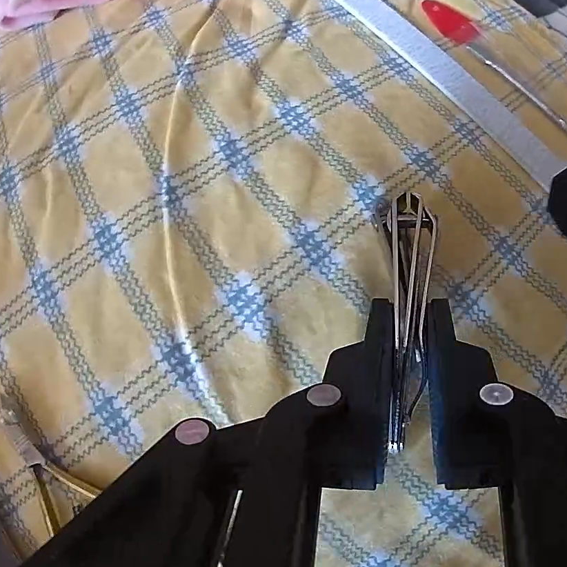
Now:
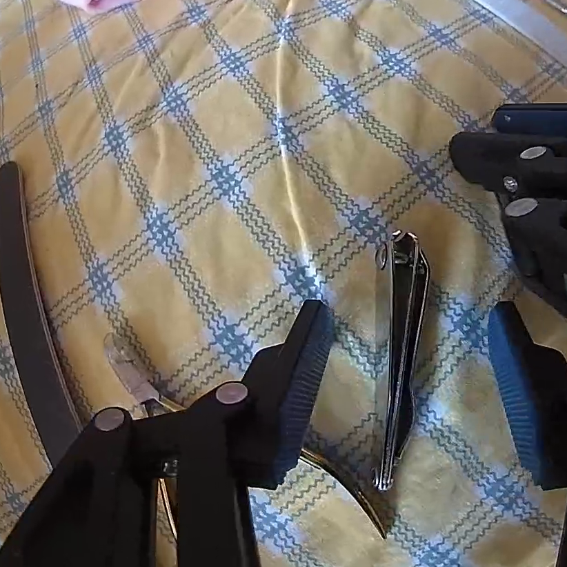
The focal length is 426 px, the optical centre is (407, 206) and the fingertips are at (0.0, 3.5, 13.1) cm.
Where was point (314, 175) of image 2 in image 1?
[194, 244]
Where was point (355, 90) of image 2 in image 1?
[247, 147]
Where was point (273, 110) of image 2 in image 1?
[160, 165]
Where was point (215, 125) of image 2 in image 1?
[102, 178]
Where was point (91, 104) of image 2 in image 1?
out of view
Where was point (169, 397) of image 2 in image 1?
[55, 462]
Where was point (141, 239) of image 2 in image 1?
[26, 296]
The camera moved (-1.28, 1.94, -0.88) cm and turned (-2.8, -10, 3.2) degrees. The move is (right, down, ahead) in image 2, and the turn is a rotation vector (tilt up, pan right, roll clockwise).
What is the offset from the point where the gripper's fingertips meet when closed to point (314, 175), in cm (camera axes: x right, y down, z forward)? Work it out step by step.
Match in image 1: (194, 244)
Lens distortion: too large to triangulate
Depth ~ 14.3 cm
Right of the camera = (x - centre x) * depth / focal length = (314 - 407) * 14.3 / 426 = -3.1 cm
Down from the camera = (y - centre y) * depth / focal length = (175 - 206) * 14.3 / 426 = -1.0 cm
Offset = (right, down, depth) - fingertips = (-3.1, -1.0, 14.3) - (0.0, 3.5, 13.1) = (-3.1, -4.5, 1.2) cm
Between the fingers? no
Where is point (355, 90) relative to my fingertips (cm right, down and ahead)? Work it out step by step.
Match in image 1: (247, 147)
Lens distortion: small
With the camera's turn undone = (247, 147) rotated by (2.8, 10, -3.2) degrees = (323, 136)
Shift in y = 136 - 90 = 46 px
Pixels from centre = 136 - 206 = -70 px
Depth = (focal length * move down - pixels from centre * move ahead) / shift = (426 * 1.94 - (-70) * (-0.88)) / 46 = (826.44 - 61.6) / 46 = 764.84 / 46 = 16.6 cm
Right of the camera = (x - centre x) * depth / focal length = (355 - 407) * 16.6 / 426 = -2.0 cm
Down from the camera = (y - centre y) * depth / focal length = (90 - 206) * 16.6 / 426 = -4.5 cm
Offset = (right, down, depth) - fingertips = (-2.0, -4.5, 16.6) - (0.0, 3.5, 13.1) = (-2.0, -8.0, 3.5) cm
Between the fingers? no
